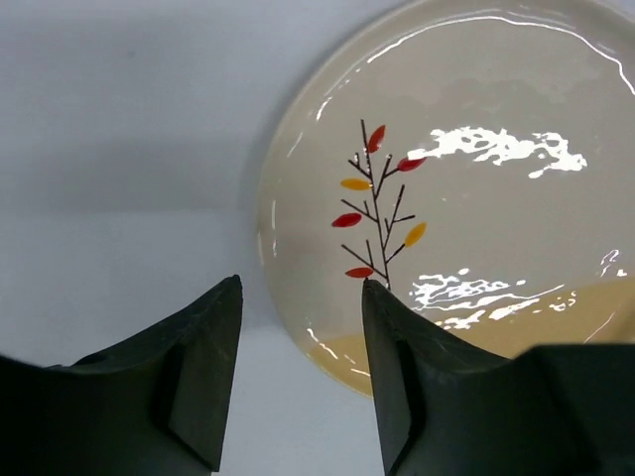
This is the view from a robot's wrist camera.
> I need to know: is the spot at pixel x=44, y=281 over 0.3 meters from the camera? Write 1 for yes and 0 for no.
0
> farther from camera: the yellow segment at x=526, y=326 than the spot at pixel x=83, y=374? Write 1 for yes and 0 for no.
1
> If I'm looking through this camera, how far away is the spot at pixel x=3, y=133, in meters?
0.179
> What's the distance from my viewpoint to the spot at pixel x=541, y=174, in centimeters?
18.1
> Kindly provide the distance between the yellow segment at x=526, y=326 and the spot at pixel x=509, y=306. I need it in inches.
0.6
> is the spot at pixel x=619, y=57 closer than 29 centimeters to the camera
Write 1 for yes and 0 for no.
1
